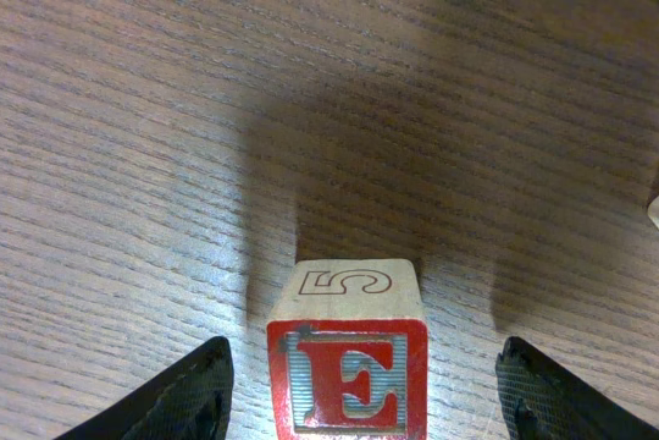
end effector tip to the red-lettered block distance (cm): 3
